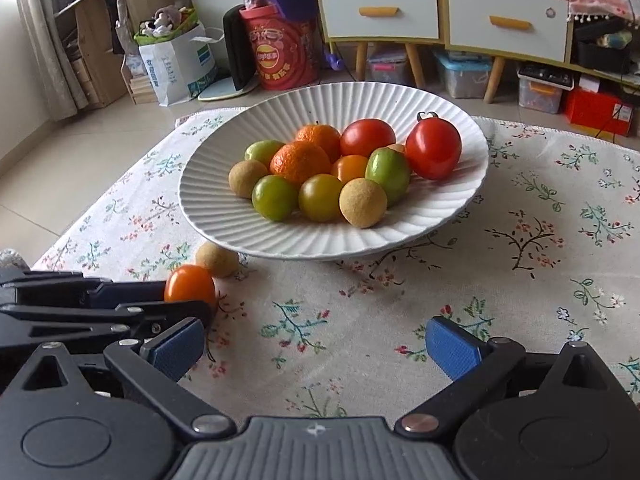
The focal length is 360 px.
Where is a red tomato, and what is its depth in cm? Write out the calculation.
Pixel: (364, 136)
Endpoints: (340, 138), (395, 138)
Size in pixels = 395 - 340 = 55 px
Actual size ≈ 3.8 cm
Distance from the camera = focal length * actual size / size in pixels = 360 * 3.8 / 55 = 24.9 cm
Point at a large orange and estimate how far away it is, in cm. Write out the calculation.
Pixel: (324, 136)
Endpoints: (303, 127), (339, 149)
Size in pixels = sqrt((339 - 303)^2 + (149 - 127)^2) = 42 px
Actual size ≈ 3.1 cm
Distance from the camera = focal length * actual size / size in pixels = 360 * 3.1 / 42 = 26.6 cm
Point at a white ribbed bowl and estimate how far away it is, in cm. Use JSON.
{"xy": [223, 218], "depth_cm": 20.7}
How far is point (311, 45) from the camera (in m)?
1.204
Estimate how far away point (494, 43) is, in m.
0.814
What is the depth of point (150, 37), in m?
1.188
